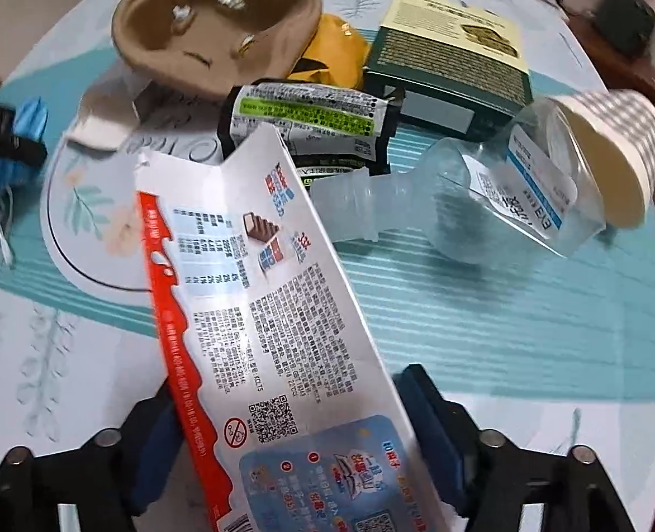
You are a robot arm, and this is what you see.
distance from camera to the wrapper at (279,359)? Roughly is fine.
4 inches
The tray at (217,13) — depth? Roughly is fine.
6 inches
Which is nearer to the camera, would you say: point (256,314) or the sachet at (307,119)?
point (256,314)
At what distance from the camera does point (488,341) appear? Roughly is fine.
5 inches
